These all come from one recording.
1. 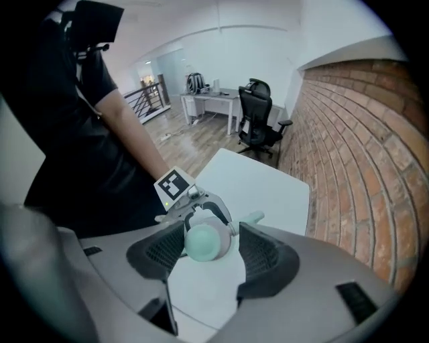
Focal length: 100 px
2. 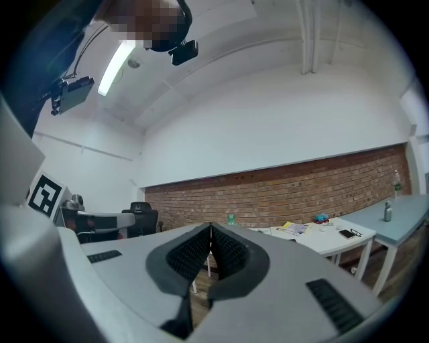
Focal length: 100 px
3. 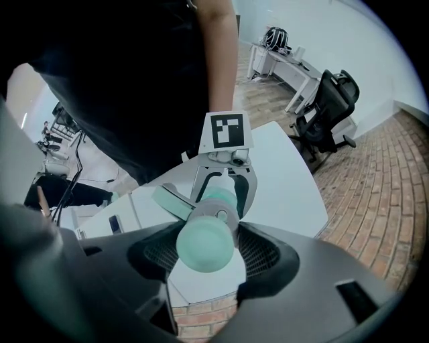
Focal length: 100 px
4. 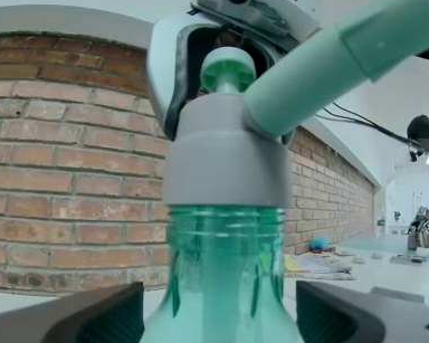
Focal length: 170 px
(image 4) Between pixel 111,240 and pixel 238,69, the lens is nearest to pixel 238,69.
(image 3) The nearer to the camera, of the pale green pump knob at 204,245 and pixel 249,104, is the pale green pump knob at 204,245.
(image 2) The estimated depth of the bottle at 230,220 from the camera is 83 cm.
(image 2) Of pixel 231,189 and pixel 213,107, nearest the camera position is pixel 231,189.
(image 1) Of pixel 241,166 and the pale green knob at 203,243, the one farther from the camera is pixel 241,166.
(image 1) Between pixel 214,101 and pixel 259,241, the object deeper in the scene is pixel 214,101.
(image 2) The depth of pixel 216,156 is 129 cm.
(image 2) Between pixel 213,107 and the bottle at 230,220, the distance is 163 cm.
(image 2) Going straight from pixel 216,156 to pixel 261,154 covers 54 cm.
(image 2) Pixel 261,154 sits 103 cm from the camera.
